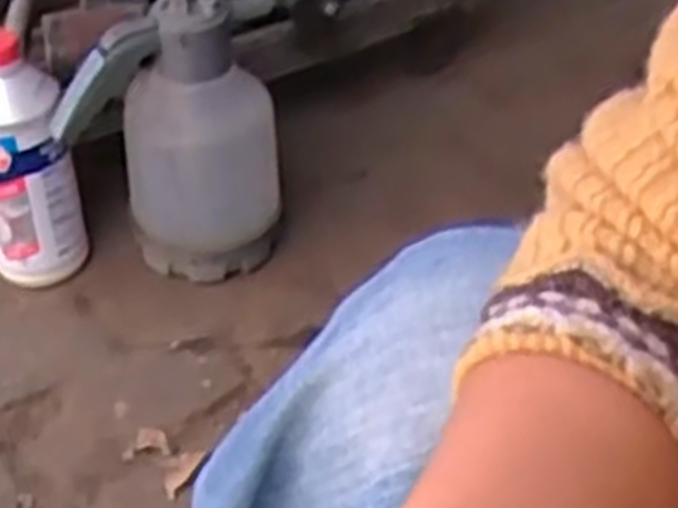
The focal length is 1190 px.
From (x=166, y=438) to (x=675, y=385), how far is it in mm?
688

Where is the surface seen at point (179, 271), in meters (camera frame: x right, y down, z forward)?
(-0.153, 0.016, 1.125)

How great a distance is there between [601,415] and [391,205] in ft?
3.168

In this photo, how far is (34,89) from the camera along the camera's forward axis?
1.023 m

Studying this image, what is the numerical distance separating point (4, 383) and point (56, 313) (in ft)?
0.297

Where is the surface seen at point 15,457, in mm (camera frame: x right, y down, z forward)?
(-267, 168, 964)

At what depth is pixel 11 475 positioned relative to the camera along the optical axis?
950mm

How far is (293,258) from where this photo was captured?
1.188 m

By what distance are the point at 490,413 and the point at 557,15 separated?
4.358ft

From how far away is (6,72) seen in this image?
0.995m

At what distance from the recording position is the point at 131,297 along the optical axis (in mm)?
1104

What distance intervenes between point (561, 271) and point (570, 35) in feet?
4.133

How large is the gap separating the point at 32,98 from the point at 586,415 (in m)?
0.773

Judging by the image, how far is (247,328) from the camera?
3.544 ft

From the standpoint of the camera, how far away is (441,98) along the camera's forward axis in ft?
4.661

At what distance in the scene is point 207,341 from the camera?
107.0cm

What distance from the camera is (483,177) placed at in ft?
4.551

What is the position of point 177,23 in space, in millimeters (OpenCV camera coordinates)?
(-140, -200, 1018)
